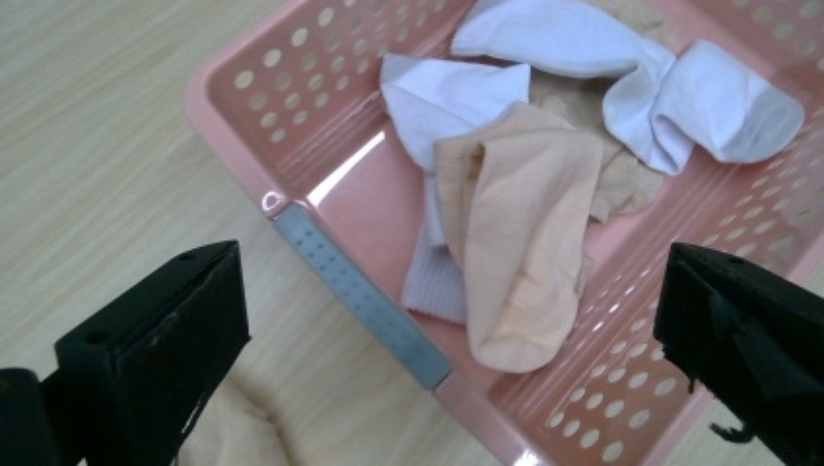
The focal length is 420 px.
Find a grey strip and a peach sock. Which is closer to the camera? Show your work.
Grey strip: pixel (358, 296), depth ~ 14.2 cm
Peach sock: pixel (525, 233), depth ~ 18.6 cm
Depths: 14.2 < 18.6
Answer: grey strip
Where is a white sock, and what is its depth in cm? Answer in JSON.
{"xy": [585, 47], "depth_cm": 23.5}
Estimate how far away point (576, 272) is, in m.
0.208
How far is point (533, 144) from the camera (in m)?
0.185
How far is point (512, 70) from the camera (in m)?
0.227
